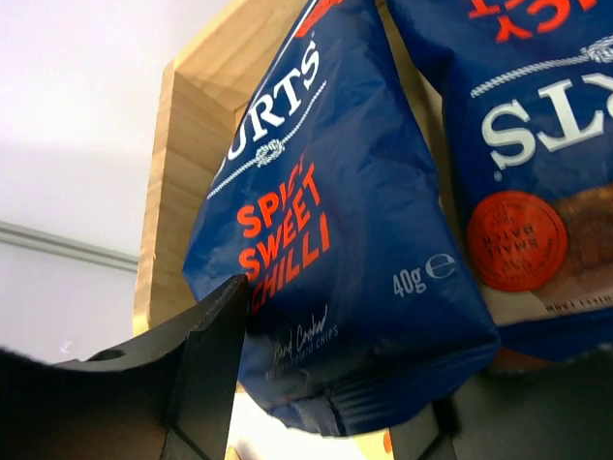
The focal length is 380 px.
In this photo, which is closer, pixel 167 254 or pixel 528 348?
pixel 528 348

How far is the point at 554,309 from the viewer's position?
0.344 feet

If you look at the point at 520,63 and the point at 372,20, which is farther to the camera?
the point at 372,20

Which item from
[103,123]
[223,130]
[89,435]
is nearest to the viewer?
[89,435]

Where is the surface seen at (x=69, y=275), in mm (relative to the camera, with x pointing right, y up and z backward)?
(-481, -92, -765)

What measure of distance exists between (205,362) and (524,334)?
0.09m

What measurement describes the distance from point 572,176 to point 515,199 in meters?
0.01

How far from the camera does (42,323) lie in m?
0.70

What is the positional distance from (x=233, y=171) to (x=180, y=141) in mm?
74

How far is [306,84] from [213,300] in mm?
91

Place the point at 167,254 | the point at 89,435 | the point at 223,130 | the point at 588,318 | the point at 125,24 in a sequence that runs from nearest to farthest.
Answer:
the point at 89,435, the point at 588,318, the point at 167,254, the point at 223,130, the point at 125,24

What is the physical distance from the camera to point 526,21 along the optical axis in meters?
0.12

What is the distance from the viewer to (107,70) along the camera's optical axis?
15.86 inches

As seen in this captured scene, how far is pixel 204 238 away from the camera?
6.37 inches

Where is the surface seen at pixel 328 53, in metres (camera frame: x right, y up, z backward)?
(0.008, 0.067, -0.143)

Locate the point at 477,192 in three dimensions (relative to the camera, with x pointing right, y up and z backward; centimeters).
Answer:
(5.4, 1.2, -11.8)

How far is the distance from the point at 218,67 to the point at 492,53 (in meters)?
0.17

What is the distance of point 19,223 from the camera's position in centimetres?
68.4

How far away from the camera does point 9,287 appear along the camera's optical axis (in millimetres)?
681

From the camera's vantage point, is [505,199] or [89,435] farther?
[505,199]

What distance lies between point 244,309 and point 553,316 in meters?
0.10

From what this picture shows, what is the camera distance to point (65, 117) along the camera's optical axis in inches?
18.10

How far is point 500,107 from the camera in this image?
4.48 inches
